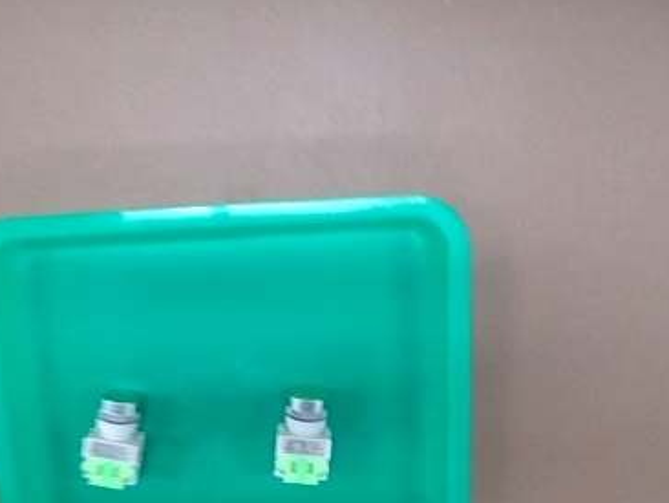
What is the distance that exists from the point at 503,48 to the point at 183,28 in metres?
0.208

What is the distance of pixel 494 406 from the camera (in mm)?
513

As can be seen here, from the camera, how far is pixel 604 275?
0.507m

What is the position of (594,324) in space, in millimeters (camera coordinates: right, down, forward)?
(182, 52, 511)

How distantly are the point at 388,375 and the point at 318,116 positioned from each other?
187 mm

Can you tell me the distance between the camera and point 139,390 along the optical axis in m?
0.495

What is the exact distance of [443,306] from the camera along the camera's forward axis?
484 millimetres

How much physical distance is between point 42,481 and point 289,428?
0.189 meters

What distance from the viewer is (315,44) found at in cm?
47.7

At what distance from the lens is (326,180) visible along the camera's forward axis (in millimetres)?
487

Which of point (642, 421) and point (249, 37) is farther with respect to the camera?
point (642, 421)

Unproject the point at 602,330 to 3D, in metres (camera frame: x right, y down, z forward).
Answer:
(0.187, 0.056, 0.512)

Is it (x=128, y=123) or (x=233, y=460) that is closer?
(x=128, y=123)

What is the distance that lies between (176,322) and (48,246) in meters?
0.102

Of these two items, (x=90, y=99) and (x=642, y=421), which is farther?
(x=642, y=421)

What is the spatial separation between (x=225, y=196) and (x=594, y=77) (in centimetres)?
25.5

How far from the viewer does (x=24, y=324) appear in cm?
48.0

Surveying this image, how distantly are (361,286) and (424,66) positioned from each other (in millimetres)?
150

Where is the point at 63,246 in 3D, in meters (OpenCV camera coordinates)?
(-0.186, -0.004, 0.474)

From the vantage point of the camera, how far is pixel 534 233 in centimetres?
50.1

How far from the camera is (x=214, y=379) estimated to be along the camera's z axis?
1.636ft
